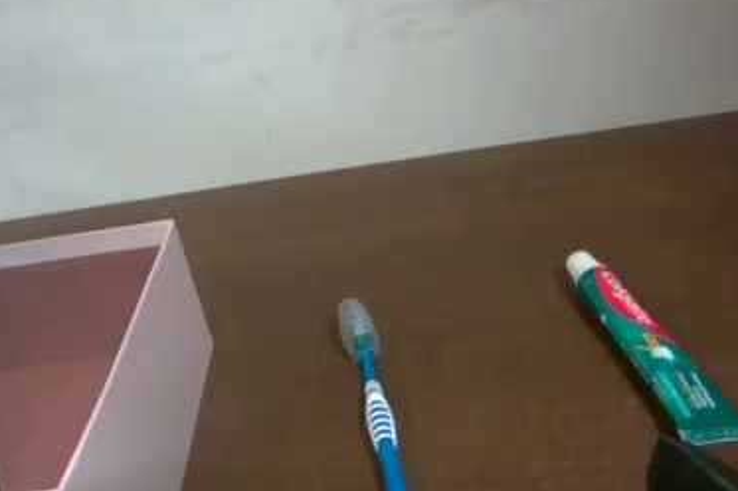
Is 'go left' good advice for getting the gripper to the toothpaste tube, judging by the camera view?
no

To lose sight of the toothpaste tube as quickly as possible by panning, which way should the camera go, left or right?
left

